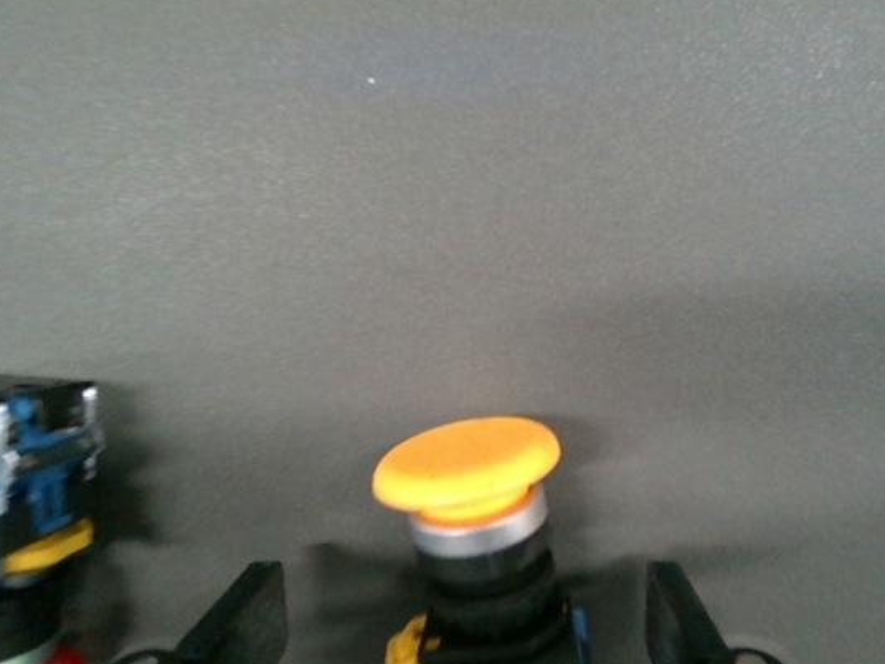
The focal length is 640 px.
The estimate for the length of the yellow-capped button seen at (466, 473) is 4.0 cm.
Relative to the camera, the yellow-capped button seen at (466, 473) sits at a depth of 13.0 cm.
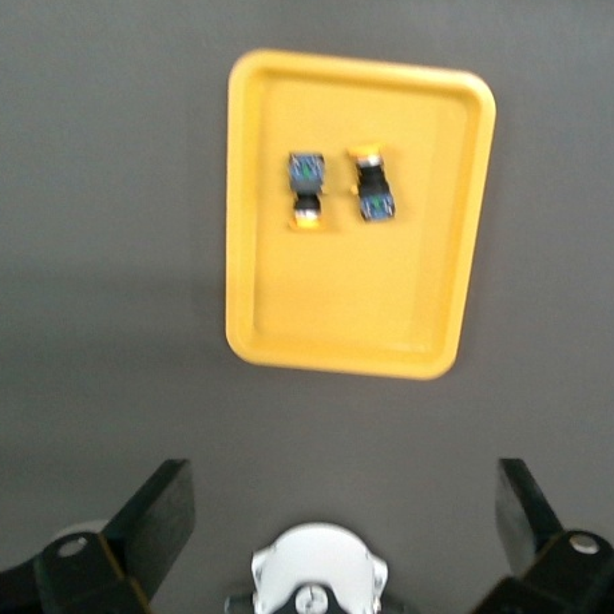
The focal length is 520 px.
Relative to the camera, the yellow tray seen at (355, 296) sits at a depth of 60.6 cm.
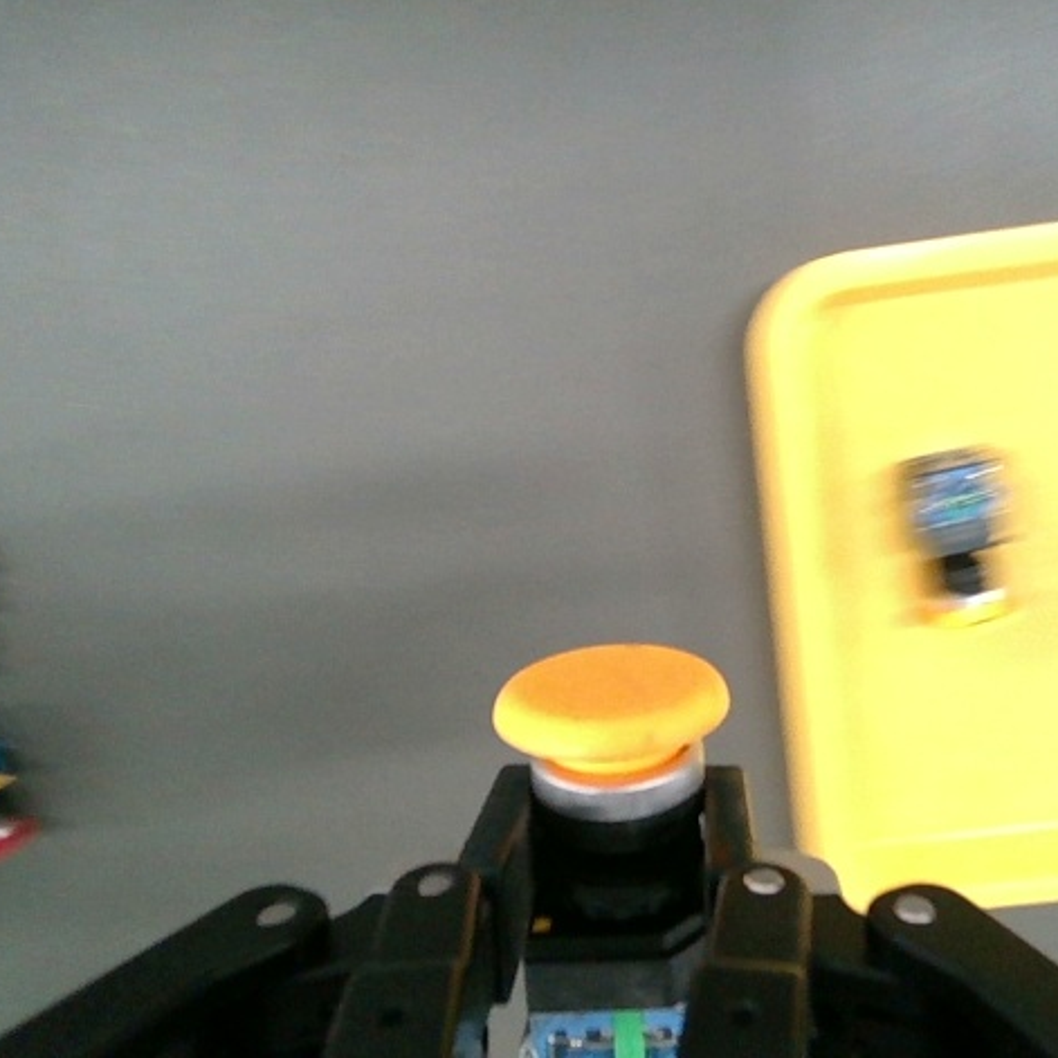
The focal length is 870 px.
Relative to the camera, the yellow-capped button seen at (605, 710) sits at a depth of 13.7 cm.
